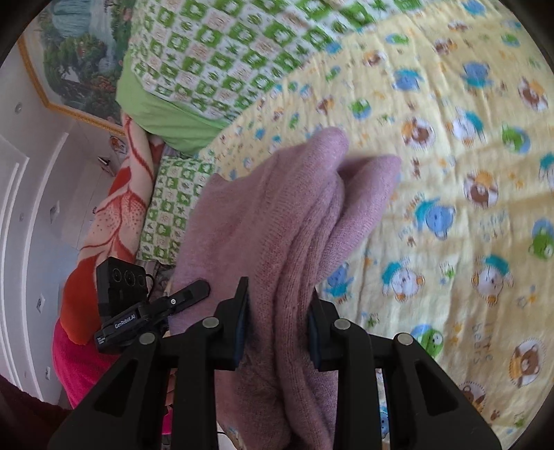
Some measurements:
point-to-point distance the surface at (310, 340)–the surface at (365, 148) ... 17.3 centimeters.
distance the surface at (410, 156) to the surface at (144, 78) ... 54.3 centimeters.
estimated 3D distance, the surface at (218, 334) to the surface at (225, 106) ... 47.7 centimeters.
the surface at (225, 106) observed depth ... 41.8 centimeters.
viewer distance to the surface at (365, 148) ... 18.0 centimeters.
